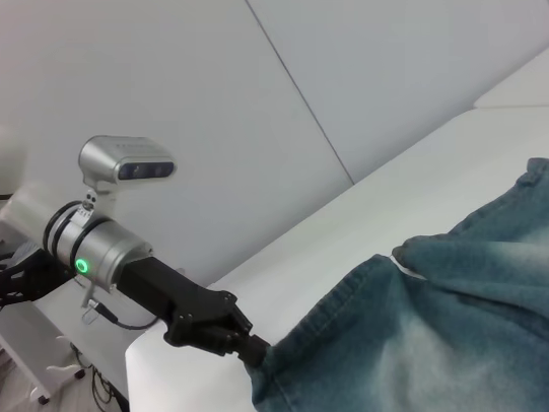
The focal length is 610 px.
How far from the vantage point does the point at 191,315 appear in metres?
0.494

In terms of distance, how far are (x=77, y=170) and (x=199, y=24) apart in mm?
239

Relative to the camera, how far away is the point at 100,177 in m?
0.530

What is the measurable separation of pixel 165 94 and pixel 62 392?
6.262ft

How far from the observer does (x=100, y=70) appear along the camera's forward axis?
0.753 metres

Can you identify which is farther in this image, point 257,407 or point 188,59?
point 188,59

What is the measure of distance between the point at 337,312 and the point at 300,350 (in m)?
0.046

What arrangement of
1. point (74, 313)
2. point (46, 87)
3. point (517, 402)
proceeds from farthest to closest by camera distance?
point (74, 313) → point (46, 87) → point (517, 402)

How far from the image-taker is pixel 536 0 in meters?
0.885

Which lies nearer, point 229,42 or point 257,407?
point 257,407

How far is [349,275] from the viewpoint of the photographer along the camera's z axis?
50.4cm

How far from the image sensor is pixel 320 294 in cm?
61.4

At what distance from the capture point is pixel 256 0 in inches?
30.74

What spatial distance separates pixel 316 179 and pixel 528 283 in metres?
0.483

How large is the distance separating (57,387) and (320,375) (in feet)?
7.172

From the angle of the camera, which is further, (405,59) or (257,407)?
(405,59)

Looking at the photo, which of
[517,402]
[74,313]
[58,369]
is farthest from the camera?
[58,369]

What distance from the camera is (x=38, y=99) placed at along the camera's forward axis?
742mm

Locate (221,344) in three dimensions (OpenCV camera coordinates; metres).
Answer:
(-0.043, 0.112, 0.497)

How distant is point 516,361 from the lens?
36.2 centimetres

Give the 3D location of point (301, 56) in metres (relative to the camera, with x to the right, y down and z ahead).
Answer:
(0.036, -0.199, 0.816)

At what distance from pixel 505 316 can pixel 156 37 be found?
1.782 ft

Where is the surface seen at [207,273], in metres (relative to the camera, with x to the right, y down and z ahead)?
(-0.094, 0.095, 0.861)
